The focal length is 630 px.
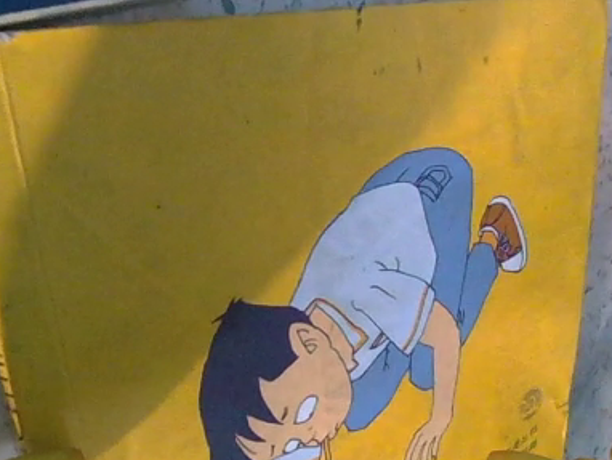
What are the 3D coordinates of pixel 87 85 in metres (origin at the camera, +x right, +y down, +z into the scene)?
(-0.030, -0.020, 0.085)

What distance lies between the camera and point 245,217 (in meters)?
0.105

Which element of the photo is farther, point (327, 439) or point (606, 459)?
point (606, 459)

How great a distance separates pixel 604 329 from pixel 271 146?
0.171 metres

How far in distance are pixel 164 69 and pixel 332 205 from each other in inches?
1.58

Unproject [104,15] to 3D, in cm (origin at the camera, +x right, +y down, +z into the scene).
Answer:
(-3.2, -3.4, 9.9)

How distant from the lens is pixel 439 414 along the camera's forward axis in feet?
0.479

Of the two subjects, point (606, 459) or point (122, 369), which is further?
point (606, 459)

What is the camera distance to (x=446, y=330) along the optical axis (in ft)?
0.465

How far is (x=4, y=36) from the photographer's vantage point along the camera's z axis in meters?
0.078

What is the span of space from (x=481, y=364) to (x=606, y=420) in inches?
4.65

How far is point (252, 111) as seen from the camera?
4.00 inches

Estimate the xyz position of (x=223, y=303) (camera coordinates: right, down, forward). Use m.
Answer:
(-0.014, 0.013, 0.106)

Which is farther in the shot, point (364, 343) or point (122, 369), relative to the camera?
point (364, 343)

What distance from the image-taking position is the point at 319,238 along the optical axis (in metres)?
0.115

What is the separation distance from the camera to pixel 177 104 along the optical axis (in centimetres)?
9.4

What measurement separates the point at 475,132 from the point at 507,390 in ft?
0.227

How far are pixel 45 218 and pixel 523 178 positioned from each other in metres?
0.106

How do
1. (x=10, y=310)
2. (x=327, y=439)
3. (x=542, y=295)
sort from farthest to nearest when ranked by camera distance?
(x=542, y=295), (x=327, y=439), (x=10, y=310)

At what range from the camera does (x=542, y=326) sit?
0.537ft

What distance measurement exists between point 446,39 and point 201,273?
0.217 ft

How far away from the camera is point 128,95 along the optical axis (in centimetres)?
8.9

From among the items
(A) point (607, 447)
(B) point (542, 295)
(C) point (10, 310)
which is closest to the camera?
(C) point (10, 310)
